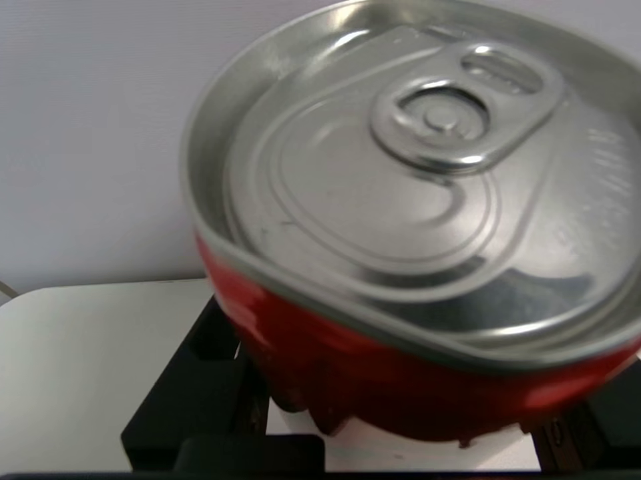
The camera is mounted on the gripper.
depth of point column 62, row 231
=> Roughly 191 millimetres.
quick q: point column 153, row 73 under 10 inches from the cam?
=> yes
